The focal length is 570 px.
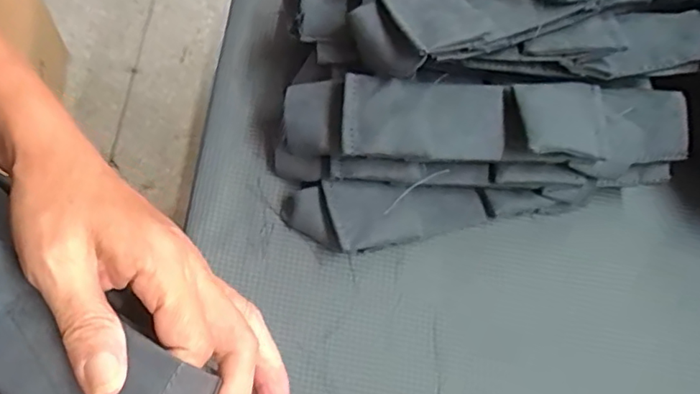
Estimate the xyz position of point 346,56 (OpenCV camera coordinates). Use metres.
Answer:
(-0.004, -0.082, 0.343)

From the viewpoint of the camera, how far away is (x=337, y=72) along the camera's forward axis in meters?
0.34

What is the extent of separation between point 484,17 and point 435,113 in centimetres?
5.5

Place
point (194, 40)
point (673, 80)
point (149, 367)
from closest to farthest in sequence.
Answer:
1. point (149, 367)
2. point (673, 80)
3. point (194, 40)

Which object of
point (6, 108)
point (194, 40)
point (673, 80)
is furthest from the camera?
point (194, 40)

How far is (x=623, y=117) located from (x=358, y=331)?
0.20 meters

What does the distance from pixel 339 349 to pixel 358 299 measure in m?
0.03

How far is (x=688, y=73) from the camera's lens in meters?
0.39

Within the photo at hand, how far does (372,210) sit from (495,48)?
0.11m

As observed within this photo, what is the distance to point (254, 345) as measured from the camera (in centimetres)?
21.6

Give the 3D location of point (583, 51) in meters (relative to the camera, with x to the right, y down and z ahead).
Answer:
(0.125, -0.079, 0.343)

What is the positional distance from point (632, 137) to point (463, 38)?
0.12m

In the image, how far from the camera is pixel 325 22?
33.8 centimetres

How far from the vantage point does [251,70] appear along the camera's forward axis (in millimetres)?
406

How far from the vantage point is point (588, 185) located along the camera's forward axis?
0.36 metres

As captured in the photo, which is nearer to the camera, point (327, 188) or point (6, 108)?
point (6, 108)

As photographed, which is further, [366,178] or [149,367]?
[366,178]

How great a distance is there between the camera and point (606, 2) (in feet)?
1.16

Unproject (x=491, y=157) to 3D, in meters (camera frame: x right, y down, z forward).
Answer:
(0.078, -0.022, 0.343)

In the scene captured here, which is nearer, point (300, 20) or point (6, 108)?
point (6, 108)

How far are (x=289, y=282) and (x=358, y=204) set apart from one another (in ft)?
0.20

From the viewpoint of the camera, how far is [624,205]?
38.4 centimetres

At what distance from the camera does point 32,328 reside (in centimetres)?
19.6
